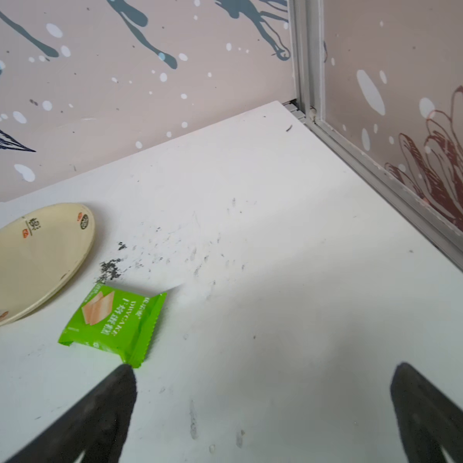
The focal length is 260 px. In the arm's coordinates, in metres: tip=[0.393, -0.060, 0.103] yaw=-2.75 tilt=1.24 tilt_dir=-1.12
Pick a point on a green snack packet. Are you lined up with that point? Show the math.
Green snack packet: pixel (112, 322)
Going straight down, the gripper lands at: (289, 424)
Offset right in the image ≈ -0.132 m
Offset up in the image ≈ 0.064 m
Image right, in the arm's axes = (cos(yaw), sin(yaw)) = (cos(-2.75), sin(-2.75)) = (-0.924, -0.382)
Image up, in the arm's axes = (-sin(yaw), cos(yaw)) = (0.382, -0.924)
Move = offset right × image right + offset up × image up = -0.132 × (-0.924, -0.382) + 0.064 × (0.382, -0.924) = (0.146, -0.009) m
Goal = tip + move = (0.393, -0.060) + (0.146, -0.009) = (0.539, -0.069) m
Distance to move = √(0.146² + (-0.009)²) = 0.146 m
Lined up (within 0.02 m)? 0.146 ≥ 0.02, so no
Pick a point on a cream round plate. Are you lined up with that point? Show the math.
Cream round plate: pixel (22, 264)
Going straight down, the gripper lands at: (289, 424)
Offset right in the image ≈ -0.283 m
Offset up in the image ≈ 0.145 m
Image right, in the arm's axes = (cos(yaw), sin(yaw)) = (cos(-2.75), sin(-2.75)) = (-0.924, -0.382)
Image up, in the arm's axes = (-sin(yaw), cos(yaw)) = (0.382, -0.924)
Move = offset right × image right + offset up × image up = -0.283 × (-0.924, -0.382) + 0.145 × (0.382, -0.924) = (0.317, -0.026) m
Goal = tip + move = (0.393, -0.060) + (0.317, -0.026) = (0.710, -0.086) m
Distance to move = √(0.317² + (-0.026)²) = 0.318 m
Lined up (within 0.02 m)? 0.318 ≥ 0.02, so no
